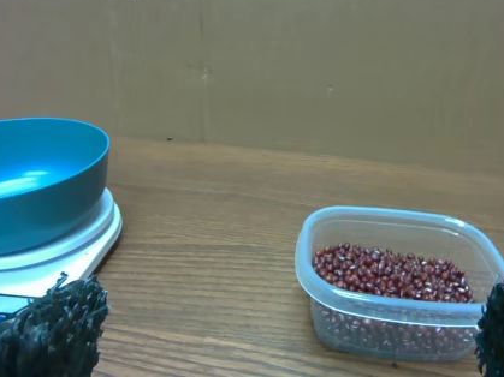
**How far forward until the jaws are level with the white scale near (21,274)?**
172 millimetres

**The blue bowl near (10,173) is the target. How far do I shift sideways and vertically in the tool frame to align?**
left: 297 millimetres, down: 107 millimetres

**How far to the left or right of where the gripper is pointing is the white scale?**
left: 225 millimetres

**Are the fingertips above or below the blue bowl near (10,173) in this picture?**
below

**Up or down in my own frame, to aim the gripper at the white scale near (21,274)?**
down

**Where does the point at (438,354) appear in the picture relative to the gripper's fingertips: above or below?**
below

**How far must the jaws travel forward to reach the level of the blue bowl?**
281 millimetres

